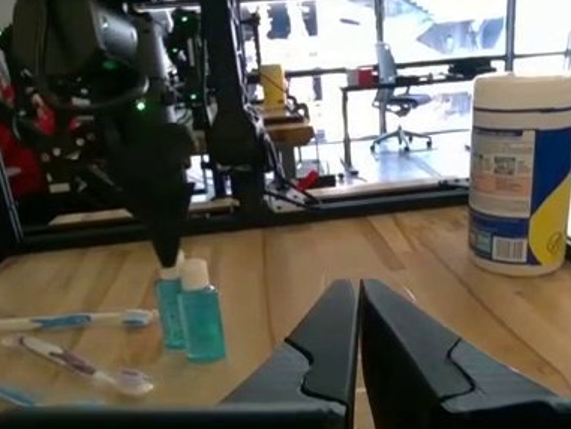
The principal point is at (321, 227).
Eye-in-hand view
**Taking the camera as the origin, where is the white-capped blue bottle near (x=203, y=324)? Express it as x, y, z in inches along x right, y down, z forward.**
[-3.8, 3.4, 16.1]

